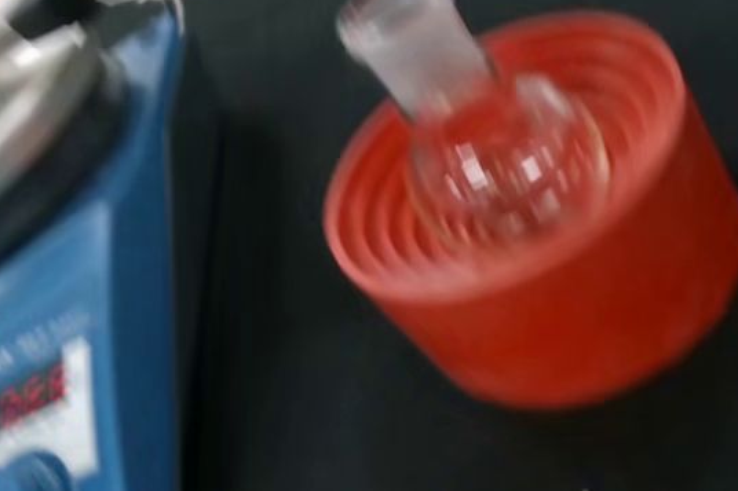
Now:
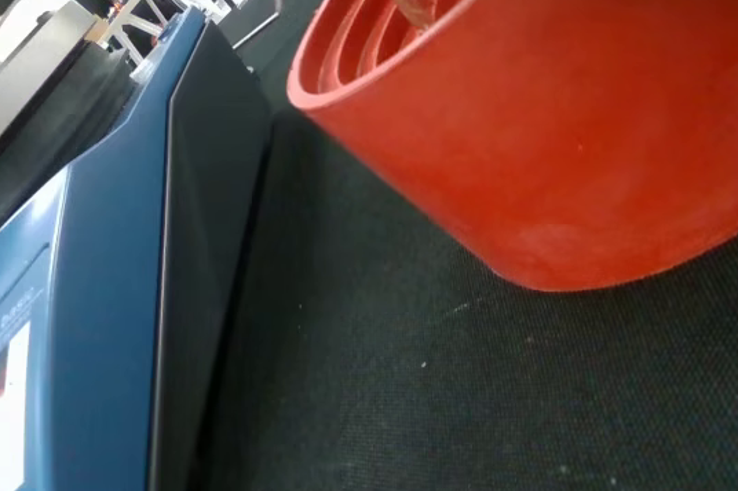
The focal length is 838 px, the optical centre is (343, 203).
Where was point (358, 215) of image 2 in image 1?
[320, 268]
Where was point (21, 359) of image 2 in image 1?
[81, 371]
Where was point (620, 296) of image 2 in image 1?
[518, 419]
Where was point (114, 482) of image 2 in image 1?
[157, 473]
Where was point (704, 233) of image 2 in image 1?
[573, 400]
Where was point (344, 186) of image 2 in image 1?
[305, 232]
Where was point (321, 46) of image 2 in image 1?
[345, 195]
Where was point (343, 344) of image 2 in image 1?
[312, 382]
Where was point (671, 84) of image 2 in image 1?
[577, 337]
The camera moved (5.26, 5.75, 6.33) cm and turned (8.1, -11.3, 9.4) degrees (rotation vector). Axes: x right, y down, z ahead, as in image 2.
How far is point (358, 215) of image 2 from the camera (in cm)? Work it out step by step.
Match in image 1: (320, 268)
Lens distortion: small
With the camera's turn undone = (320, 268) rotated by (-8.1, 11.3, -9.4) degrees = (509, 380)
Shift in y = 380 − 215 = 165 px
Pixels from centre = 380 − 203 = 177 px
Depth = (focal length × move down − pixels from centre × move ahead) ÷ shift = (838 × 5.75 − 177 × 6.33) ÷ 165 = (4818.5 − 1120.41) ÷ 165 = 3698.09 ÷ 165 = 22.4 cm
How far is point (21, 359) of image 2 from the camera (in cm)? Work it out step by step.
Match in image 1: (81, 371)
Lens distortion: small
With the camera's turn undone = (81, 371) rotated by (-8.1, 11.3, -9.4) degrees = (287, 517)
Shift in x = 287 − 21 = 266 px
Pixels from centre = 287 − 343 = -56 px
Depth = (focal length × move right − pixels from centre × move ahead) ÷ shift = (838 × 5.26 − (-56) × 6.33) ÷ 266 = (4407.88 − (-354.48)) ÷ 266 = 4762.36 ÷ 266 = 17.9 cm
